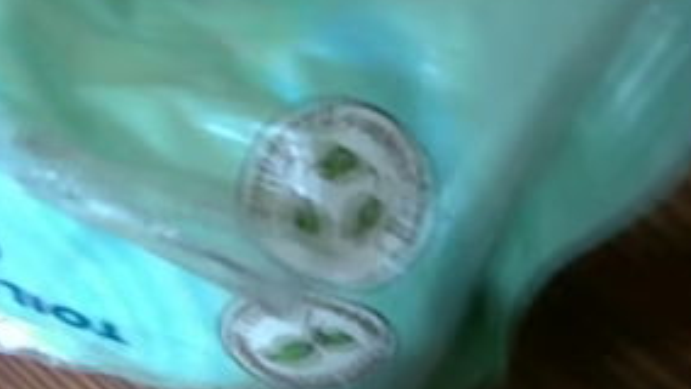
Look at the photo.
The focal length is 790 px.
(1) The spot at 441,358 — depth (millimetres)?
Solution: About 80 mm from the camera.
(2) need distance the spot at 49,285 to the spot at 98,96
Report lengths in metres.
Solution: Looks like 0.021 m.
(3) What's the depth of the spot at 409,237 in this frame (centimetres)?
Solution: I'd estimate 7.2 cm.
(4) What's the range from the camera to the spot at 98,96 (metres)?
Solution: 0.079 m from the camera.
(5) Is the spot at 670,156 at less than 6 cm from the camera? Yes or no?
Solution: no
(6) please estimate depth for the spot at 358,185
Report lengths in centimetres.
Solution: Depth: 7.2 cm.
